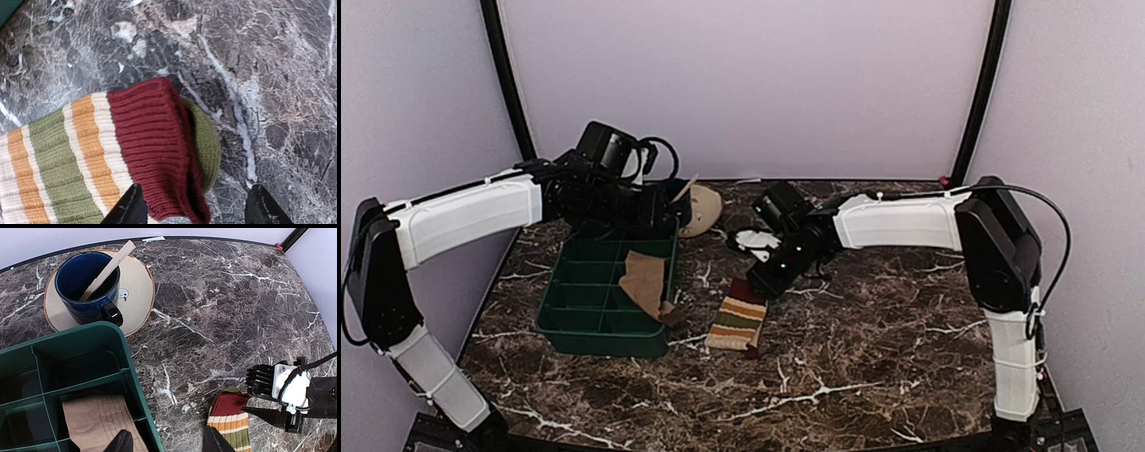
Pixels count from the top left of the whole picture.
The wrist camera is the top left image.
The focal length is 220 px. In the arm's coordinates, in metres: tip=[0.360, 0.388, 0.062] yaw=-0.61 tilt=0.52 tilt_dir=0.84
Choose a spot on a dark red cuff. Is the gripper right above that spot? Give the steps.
Dark red cuff: at (152, 150)
Where the gripper would land: (194, 188)
Offset right in the image ≈ -0.019 m
Offset up in the image ≈ 0.016 m
Image right, in the arm's axes = (cos(yaw), sin(yaw)) = (cos(-0.61), sin(-0.61)) = (0.820, -0.573)
Image up, in the arm's axes = (-sin(yaw), cos(yaw)) = (0.573, 0.820)
Move = offset right * image right + offset up * image up = -0.019 * (0.820, -0.573) + 0.016 * (0.573, 0.820) = (-0.006, 0.024) m
New position = tip + move = (0.360, 0.388) + (-0.006, 0.024) = (0.354, 0.412) m
Distance to move = sqrt((-0.006)^2 + 0.024^2) = 0.025 m
Lined up (within 0.02 m)? 0.025 >= 0.02, so no
